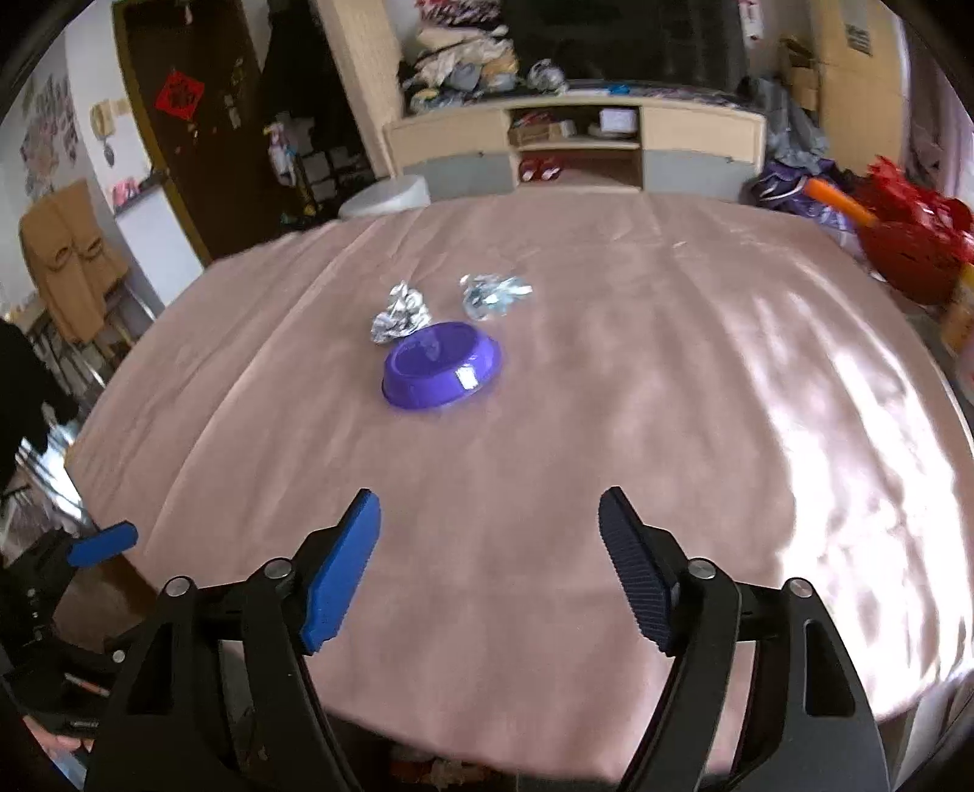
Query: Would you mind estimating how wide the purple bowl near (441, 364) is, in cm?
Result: 7.4 centimeters
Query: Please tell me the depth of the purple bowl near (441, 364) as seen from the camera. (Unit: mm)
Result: 208 millimeters
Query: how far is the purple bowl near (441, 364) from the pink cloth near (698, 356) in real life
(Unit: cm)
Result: 15.5 centimeters
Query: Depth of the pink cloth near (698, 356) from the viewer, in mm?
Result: 202 millimeters
